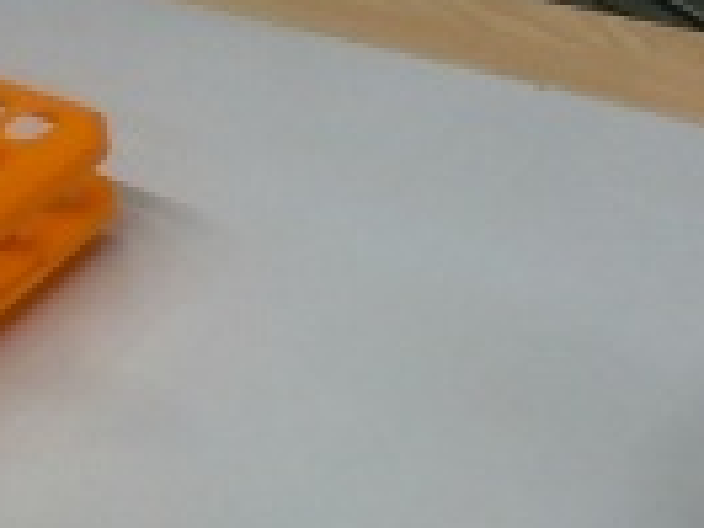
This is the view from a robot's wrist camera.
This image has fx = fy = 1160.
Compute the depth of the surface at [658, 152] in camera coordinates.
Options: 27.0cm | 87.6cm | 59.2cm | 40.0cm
40.0cm
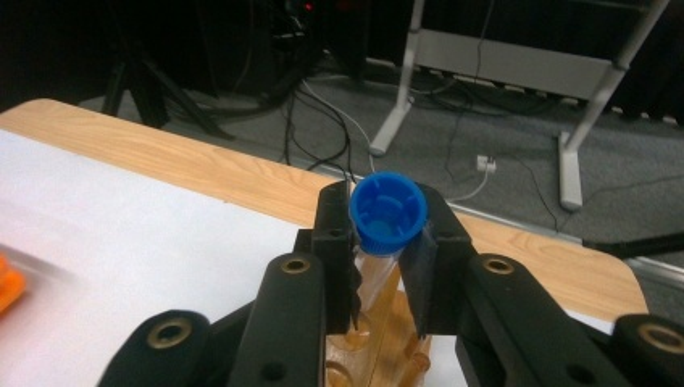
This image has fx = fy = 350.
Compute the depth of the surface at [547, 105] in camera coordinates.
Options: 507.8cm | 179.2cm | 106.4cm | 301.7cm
179.2cm
